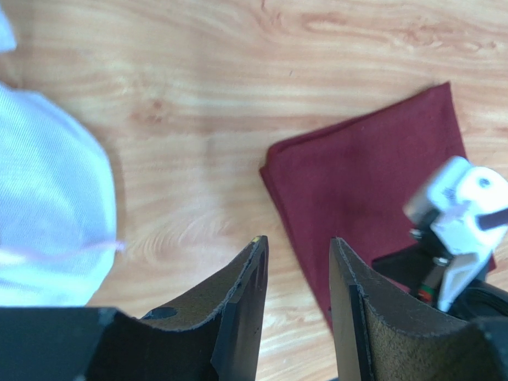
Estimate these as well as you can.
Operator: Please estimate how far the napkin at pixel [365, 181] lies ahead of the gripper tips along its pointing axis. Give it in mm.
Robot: About 177 mm.
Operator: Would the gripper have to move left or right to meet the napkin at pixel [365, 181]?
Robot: Right.
